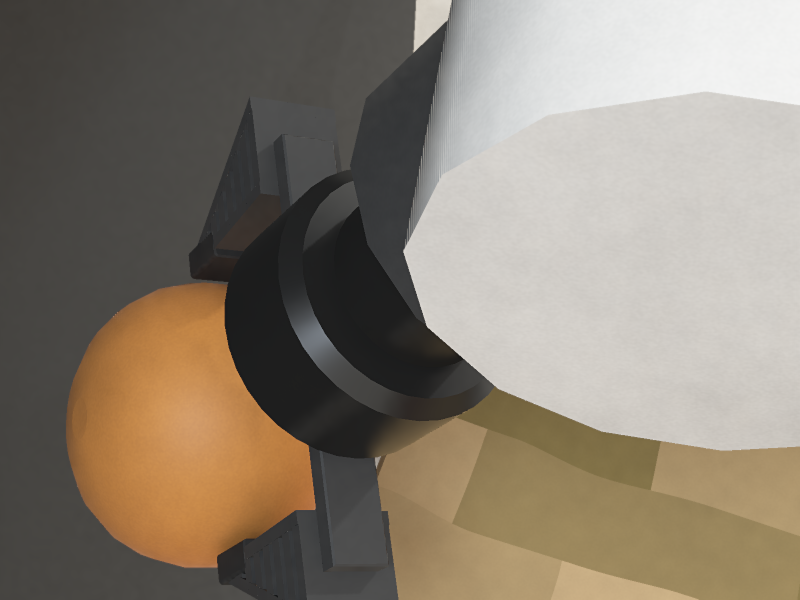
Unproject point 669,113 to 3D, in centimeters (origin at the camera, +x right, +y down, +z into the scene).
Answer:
(3.7, -2.6, 22.2)

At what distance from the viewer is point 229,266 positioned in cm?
45.1

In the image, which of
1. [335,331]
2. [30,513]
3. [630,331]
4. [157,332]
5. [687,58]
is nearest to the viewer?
[687,58]

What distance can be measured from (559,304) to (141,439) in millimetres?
179

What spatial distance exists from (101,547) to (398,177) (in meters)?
0.465

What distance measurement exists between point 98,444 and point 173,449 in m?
0.024

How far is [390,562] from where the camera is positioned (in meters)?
0.393

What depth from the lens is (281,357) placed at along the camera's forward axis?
0.364 meters

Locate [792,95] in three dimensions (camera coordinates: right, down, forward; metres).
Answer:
(0.053, -0.027, 0.217)

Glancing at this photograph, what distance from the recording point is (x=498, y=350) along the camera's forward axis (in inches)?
11.07

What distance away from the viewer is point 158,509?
41.9 centimetres

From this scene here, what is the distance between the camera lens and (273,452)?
41.9cm

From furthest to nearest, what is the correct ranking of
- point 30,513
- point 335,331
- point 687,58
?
point 30,513, point 335,331, point 687,58

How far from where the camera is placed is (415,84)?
308mm

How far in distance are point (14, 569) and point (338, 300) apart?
0.317 metres

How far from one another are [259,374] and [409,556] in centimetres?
19.6

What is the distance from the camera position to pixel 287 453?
422mm

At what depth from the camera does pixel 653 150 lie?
0.229 m

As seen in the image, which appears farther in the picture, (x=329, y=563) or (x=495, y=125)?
(x=329, y=563)

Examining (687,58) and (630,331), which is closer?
(687,58)

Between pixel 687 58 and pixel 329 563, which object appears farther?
pixel 329 563

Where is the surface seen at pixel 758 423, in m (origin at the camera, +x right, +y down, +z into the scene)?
(0.064, 0.022, 0.288)

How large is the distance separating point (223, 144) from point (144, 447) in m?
0.335
